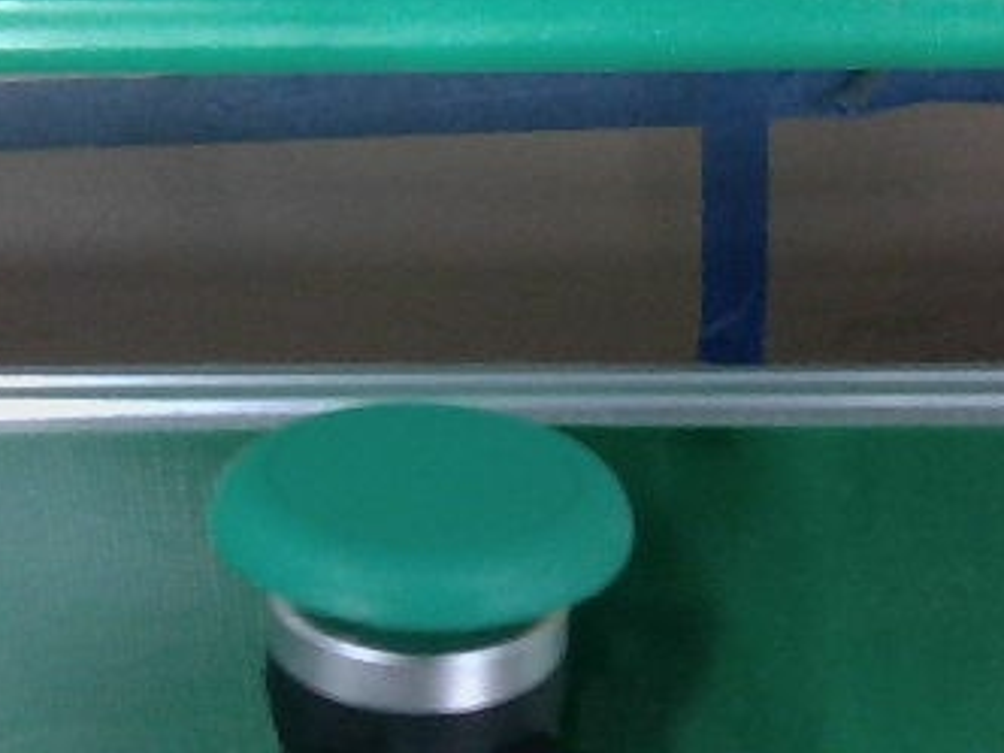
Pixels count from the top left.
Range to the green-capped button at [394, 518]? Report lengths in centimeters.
12.9
